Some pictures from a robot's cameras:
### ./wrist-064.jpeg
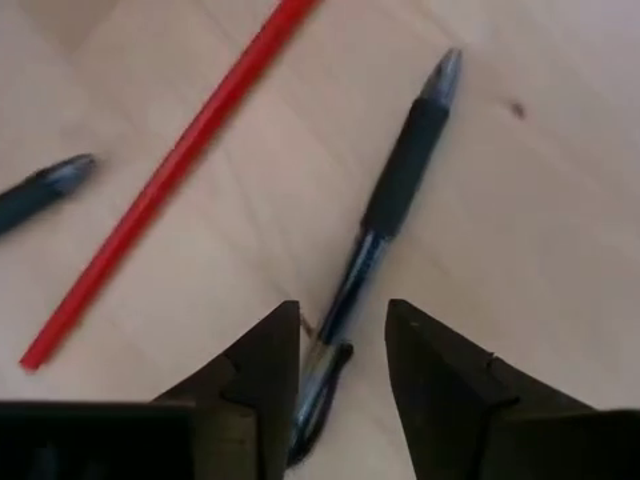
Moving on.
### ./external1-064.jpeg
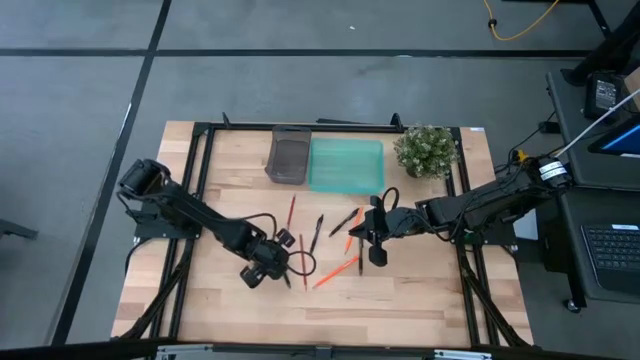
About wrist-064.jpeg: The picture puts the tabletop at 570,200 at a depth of 114 mm.
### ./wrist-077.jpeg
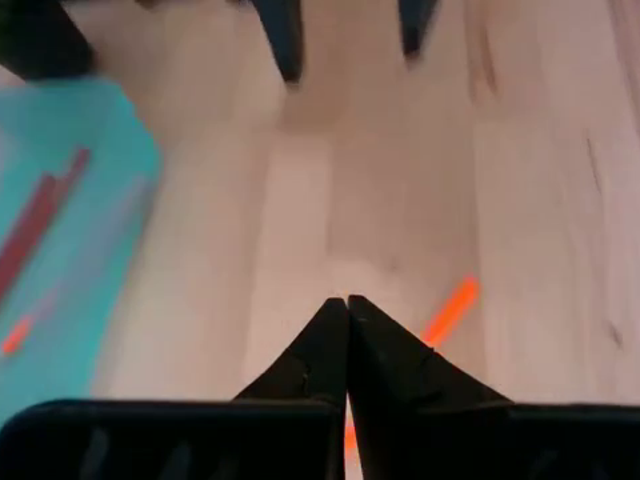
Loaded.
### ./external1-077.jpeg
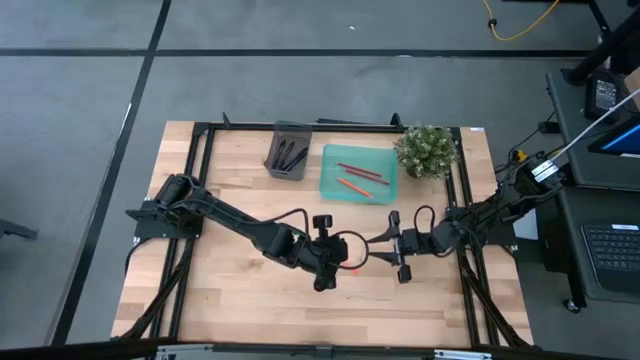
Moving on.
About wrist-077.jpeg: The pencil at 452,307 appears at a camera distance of 248 mm.
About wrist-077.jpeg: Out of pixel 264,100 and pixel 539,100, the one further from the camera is pixel 264,100.
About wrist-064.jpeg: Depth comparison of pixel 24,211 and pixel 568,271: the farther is pixel 24,211.
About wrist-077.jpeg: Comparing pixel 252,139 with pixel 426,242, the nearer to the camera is pixel 426,242.
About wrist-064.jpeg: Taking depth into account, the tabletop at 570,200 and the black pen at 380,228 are 50 mm apart.
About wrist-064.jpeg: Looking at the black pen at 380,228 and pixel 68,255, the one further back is pixel 68,255.
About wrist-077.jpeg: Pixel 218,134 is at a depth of 341 mm.
